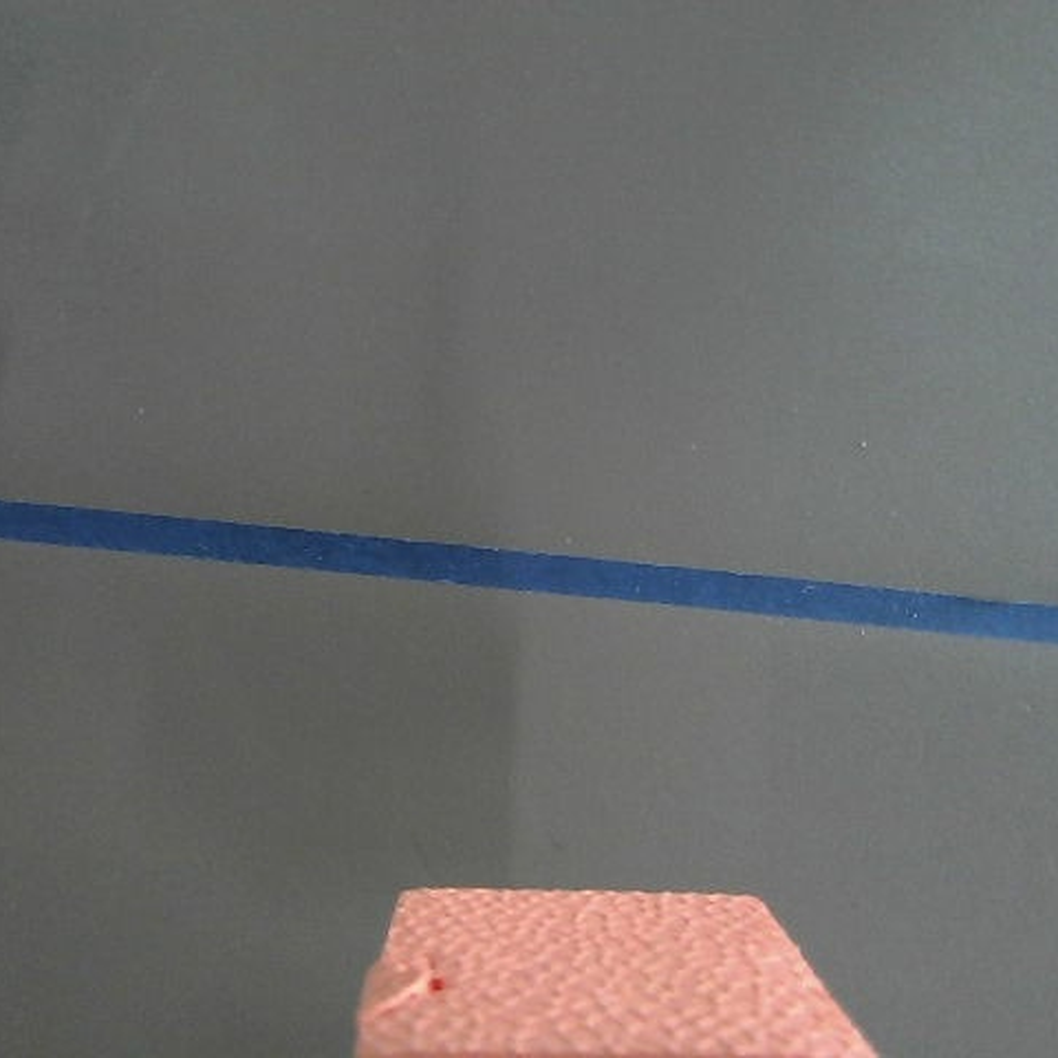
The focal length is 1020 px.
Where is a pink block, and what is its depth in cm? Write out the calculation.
Position in the image: (488, 970)
Edges: (371, 973), (812, 973)
Size in the image = 812 - 371 = 441 px
Physical size ≈ 5.6 cm
Depth = focal length × physical size / size in the image = 1020 × 5.6 / 441 = 13.0 cm
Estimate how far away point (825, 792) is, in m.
0.250
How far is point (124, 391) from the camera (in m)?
0.257
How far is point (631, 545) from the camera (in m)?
0.255
